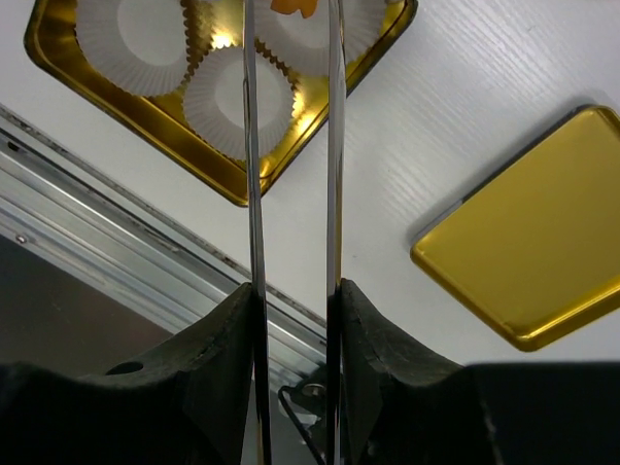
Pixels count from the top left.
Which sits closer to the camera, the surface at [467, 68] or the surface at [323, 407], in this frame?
surface at [467, 68]
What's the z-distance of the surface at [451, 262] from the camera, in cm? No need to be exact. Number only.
35
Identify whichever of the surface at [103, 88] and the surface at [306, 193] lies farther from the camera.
surface at [306, 193]
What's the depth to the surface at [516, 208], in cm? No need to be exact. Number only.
32
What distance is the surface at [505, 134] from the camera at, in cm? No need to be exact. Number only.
29
